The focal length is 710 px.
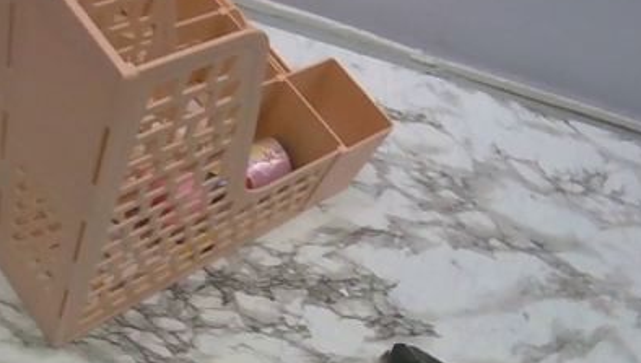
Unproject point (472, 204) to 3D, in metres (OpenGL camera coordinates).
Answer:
(0.148, -0.025, -0.732)

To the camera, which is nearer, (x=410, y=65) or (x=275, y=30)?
(x=275, y=30)

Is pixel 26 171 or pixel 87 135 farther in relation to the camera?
pixel 26 171

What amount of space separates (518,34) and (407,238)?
0.31m

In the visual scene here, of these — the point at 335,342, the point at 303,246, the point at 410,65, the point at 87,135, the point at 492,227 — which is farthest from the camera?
the point at 410,65

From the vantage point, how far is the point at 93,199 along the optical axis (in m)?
0.34

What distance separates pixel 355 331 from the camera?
22.96 inches

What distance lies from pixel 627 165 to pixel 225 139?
0.63 meters

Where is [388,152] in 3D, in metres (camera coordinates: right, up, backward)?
(0.064, 0.027, -0.726)

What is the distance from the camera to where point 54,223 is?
383 millimetres

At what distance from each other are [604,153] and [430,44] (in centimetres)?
23.7

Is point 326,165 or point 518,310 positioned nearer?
point 326,165

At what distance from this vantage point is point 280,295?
573 mm

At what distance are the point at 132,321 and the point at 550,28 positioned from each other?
0.58 metres

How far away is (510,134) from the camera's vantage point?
0.82 meters

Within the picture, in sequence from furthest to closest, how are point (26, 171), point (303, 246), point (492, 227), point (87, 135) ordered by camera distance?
point (492, 227), point (303, 246), point (26, 171), point (87, 135)

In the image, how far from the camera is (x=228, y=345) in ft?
1.72

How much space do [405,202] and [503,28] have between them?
267 millimetres

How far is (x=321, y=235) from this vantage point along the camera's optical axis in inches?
24.74

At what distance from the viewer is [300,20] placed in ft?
2.61

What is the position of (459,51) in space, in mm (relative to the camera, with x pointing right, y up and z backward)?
(155, 146, -869)

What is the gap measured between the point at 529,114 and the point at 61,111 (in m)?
0.65

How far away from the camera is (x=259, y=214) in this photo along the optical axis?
1.818 ft
